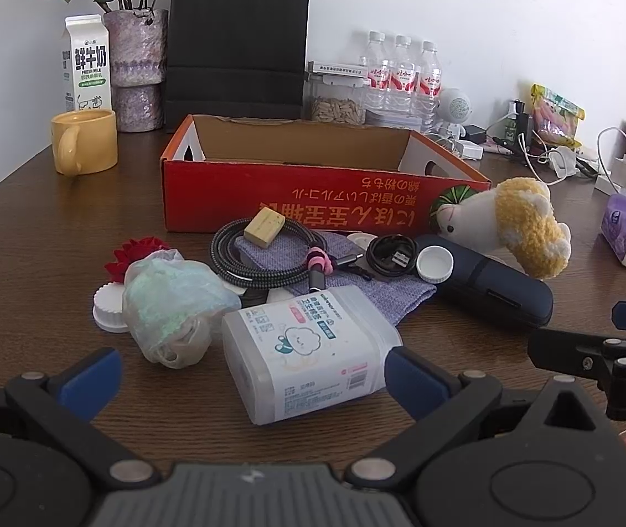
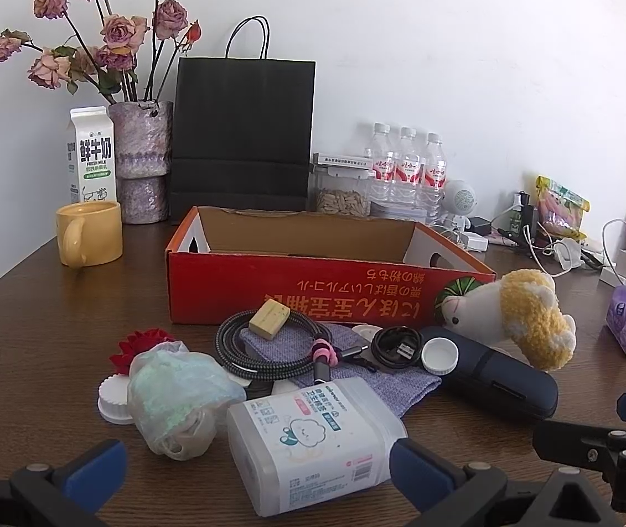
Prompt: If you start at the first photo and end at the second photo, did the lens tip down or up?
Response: up

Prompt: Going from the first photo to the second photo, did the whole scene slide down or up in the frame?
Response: down

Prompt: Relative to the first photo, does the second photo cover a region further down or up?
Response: up

